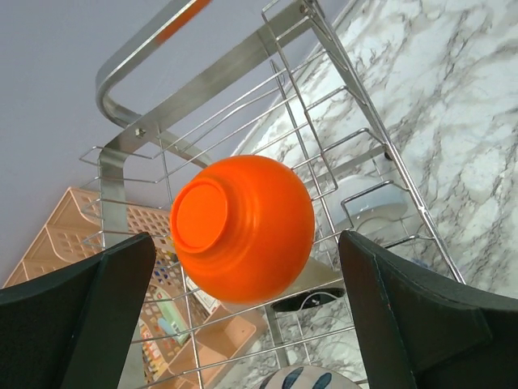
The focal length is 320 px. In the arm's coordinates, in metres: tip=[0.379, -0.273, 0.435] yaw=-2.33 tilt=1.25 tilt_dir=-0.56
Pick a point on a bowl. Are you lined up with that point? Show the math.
Bowl: pixel (241, 220)
Going straight down, the gripper lands at: (298, 253)
Error right in the image: about -0.021 m
Error up in the image: about 0.017 m
Image right, in the arm's axes = (cos(yaw), sin(yaw)) = (cos(-2.33), sin(-2.33)) = (-0.688, -0.725)
Image up, in the arm's axes = (-sin(yaw), cos(yaw)) = (0.725, -0.688)
Move = error right * image right + error up * image up = -0.021 * (-0.688, -0.725) + 0.017 * (0.725, -0.688) = (0.027, 0.004) m
New position = tip + move = (0.379, -0.273) + (0.027, 0.004) = (0.406, -0.269) m
Distance to move = sqrt(0.027^2 + 0.004^2) = 0.027 m
Lined up (within 0.02 m)? 0.027 >= 0.02, so no
